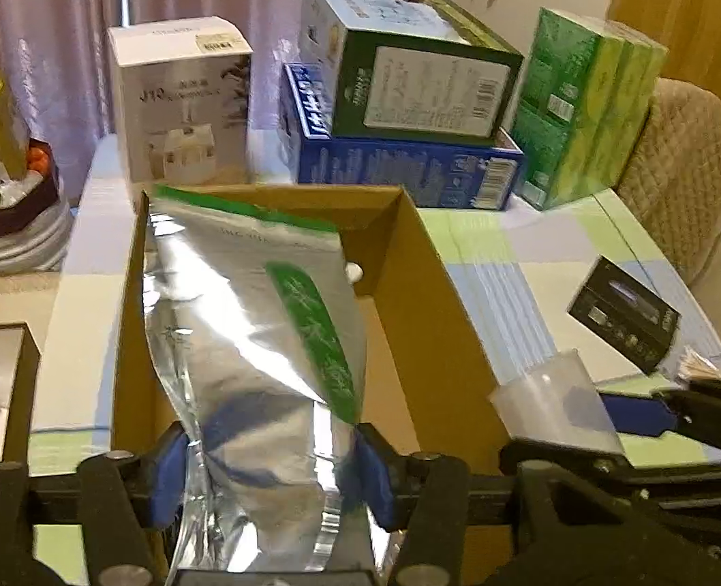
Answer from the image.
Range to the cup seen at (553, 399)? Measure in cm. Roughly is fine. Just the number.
20
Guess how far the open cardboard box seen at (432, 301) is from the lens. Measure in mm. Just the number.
371
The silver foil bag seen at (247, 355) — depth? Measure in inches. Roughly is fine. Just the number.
5
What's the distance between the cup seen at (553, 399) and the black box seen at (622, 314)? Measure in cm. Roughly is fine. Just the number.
37
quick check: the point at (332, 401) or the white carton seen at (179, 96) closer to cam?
point at (332, 401)
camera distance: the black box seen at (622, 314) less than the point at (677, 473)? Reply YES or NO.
NO
